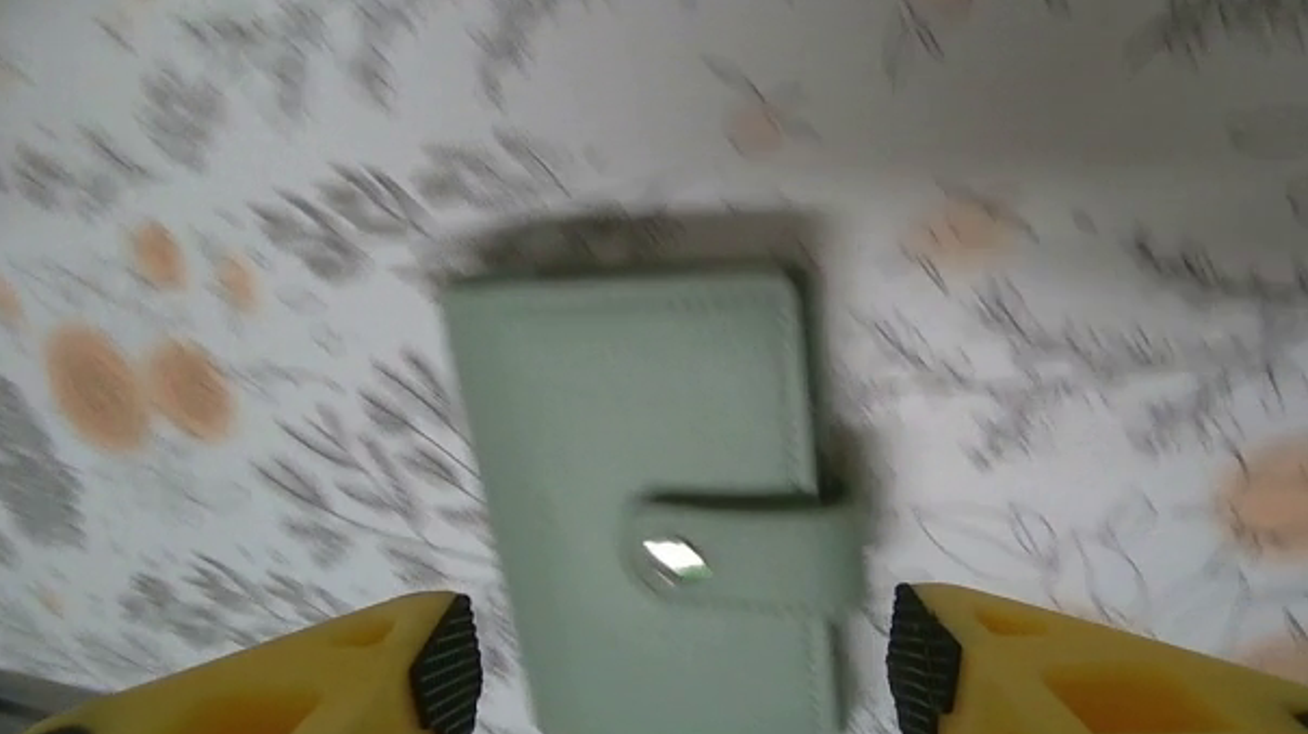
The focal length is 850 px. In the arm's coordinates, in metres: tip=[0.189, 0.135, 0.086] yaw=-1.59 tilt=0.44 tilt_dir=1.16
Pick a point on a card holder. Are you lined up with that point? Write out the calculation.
Card holder: pixel (683, 568)
Spot straight below the gripper: (820, 417)
Error right in the image ≈ -0.023 m
Error up in the image ≈ -0.030 m
Image right, in the arm's axes = (cos(yaw), sin(yaw)) = (cos(-1.59), sin(-1.59)) = (-0.019, -1.000)
Image up, in the arm's axes = (-sin(yaw), cos(yaw)) = (1.000, -0.019)
Move = error right × image right + error up × image up = -0.023 × (-0.019, -1.000) + (-0.030) × (1.000, -0.019) = (-0.030, 0.024) m
Goal = tip + move = (0.189, 0.135) + (-0.030, 0.024) = (0.159, 0.159) m
Distance to move = √((-0.030)² + 0.024²) = 0.038 m
Lined up (within 0.02 m)? 0.038 ≥ 0.02, so no
